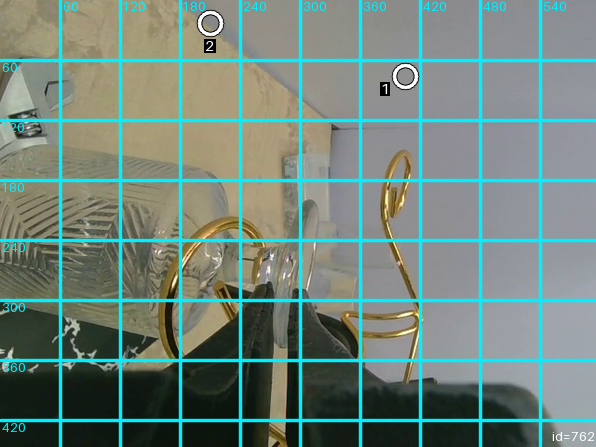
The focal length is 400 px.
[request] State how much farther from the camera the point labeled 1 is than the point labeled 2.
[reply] Roughly 139 millimetres
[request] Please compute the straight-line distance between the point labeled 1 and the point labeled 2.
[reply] Roughly 322 millimetres
